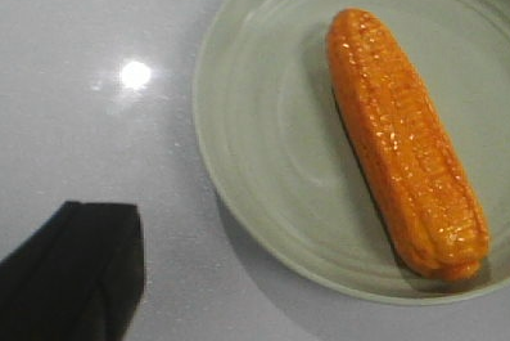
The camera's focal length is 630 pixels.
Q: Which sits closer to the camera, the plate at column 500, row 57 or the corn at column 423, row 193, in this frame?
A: The corn, it seems.
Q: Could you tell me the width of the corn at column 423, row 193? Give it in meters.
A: Somewhere near 0.039 m.
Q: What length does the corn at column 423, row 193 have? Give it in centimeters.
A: Probably 13.2 cm.
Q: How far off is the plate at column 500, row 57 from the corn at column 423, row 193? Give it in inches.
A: Around 4.3 in.
